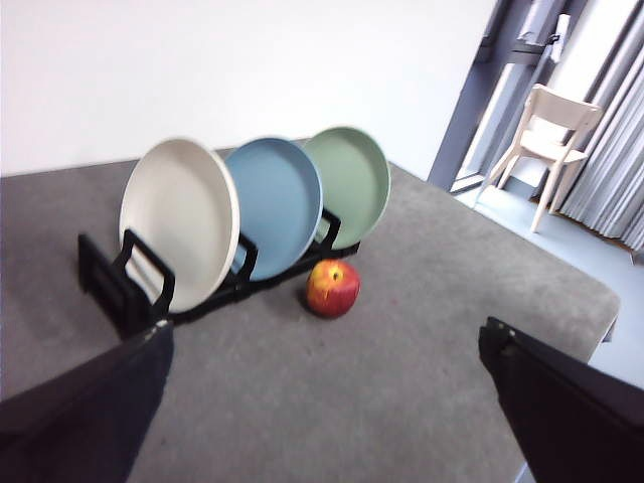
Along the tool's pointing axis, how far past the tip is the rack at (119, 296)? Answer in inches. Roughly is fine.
14

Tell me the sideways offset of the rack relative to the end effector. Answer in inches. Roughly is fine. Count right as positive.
-9

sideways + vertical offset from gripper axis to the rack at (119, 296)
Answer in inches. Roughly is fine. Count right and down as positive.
(-9, 6)

